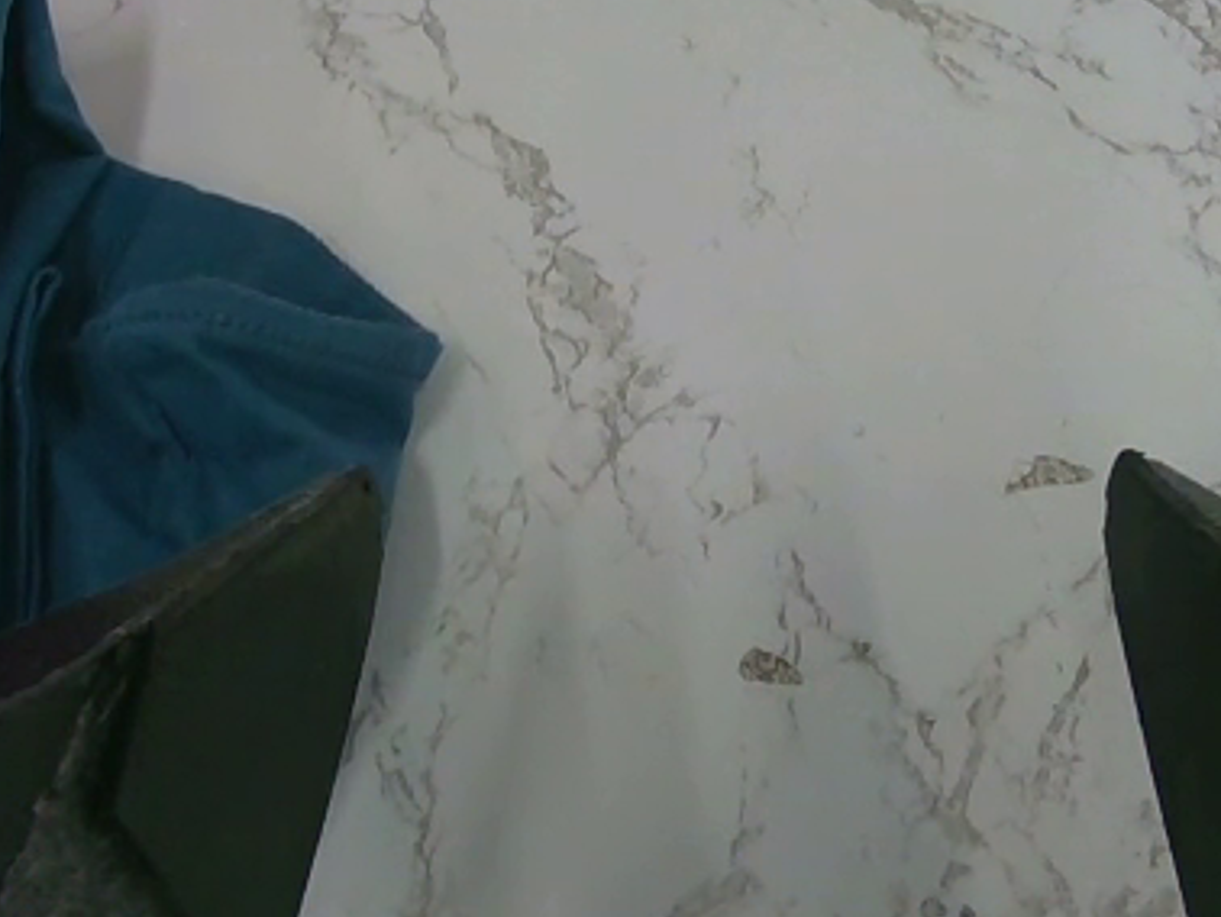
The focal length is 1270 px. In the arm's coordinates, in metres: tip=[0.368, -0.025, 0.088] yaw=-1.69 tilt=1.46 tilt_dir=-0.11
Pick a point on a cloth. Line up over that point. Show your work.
Cloth: at (14, 366)
Spot straight below the gripper: (760, 695)
Gap right in the picture ≈ -0.128 m
Gap up in the picture ≈ 0.049 m
Picture right, in the arm's axes = (cos(yaw), sin(yaw)) = (cos(-1.69), sin(-1.69)) = (-0.119, -0.993)
Picture up, in the arm's axes = (-sin(yaw), cos(yaw)) = (0.993, -0.119)
Move = gap right × picture right + gap up × picture up = -0.128 × (-0.119, -0.993) + 0.049 × (0.993, -0.119) = (0.064, 0.121) m
Goal = tip + move = (0.368, -0.025) + (0.064, 0.121) = (0.432, 0.096) m
Length of the move = √(0.064² + 0.121²) = 0.137 m
Already lined up (within 0.02 m)? 0.137 ≥ 0.02, so no
